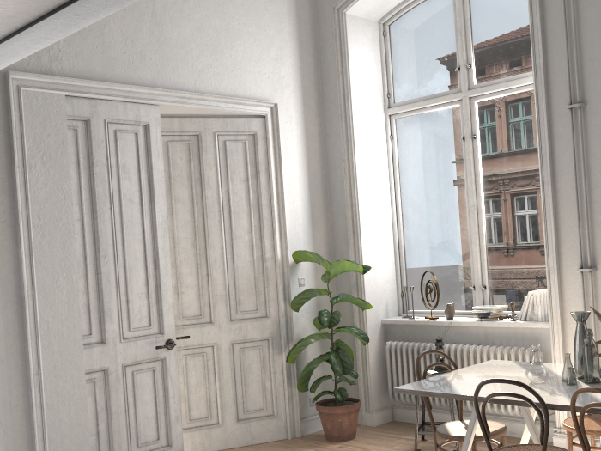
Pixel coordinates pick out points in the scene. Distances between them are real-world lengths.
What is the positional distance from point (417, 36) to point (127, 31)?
8.76 ft

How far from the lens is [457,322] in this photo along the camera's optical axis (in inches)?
251

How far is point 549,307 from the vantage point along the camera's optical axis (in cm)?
556

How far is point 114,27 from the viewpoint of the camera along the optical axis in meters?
5.66

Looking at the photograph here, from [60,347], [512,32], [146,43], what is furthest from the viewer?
[512,32]

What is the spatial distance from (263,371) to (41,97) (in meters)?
2.87

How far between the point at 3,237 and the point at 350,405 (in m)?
3.05

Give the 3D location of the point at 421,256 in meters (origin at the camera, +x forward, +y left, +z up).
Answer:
(7.01, -1.12, -0.29)

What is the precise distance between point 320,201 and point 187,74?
5.70 ft

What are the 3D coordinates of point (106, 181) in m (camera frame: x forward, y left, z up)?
(5.54, 1.39, 0.31)

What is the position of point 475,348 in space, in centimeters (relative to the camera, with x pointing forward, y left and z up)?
(617, -143, -101)

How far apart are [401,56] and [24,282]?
3.97 metres

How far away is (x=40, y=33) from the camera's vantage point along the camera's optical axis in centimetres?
267

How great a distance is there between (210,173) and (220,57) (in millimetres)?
954

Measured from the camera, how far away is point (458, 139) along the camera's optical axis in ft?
22.0

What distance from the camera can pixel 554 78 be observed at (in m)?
5.50

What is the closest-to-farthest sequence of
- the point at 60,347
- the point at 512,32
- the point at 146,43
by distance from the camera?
the point at 60,347, the point at 146,43, the point at 512,32

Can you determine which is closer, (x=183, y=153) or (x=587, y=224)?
(x=587, y=224)

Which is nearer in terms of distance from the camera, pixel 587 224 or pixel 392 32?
pixel 587 224

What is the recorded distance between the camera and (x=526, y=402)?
152 inches

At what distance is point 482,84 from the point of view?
6.49 metres

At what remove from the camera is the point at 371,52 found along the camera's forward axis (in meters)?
7.13

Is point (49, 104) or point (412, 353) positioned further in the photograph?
point (412, 353)
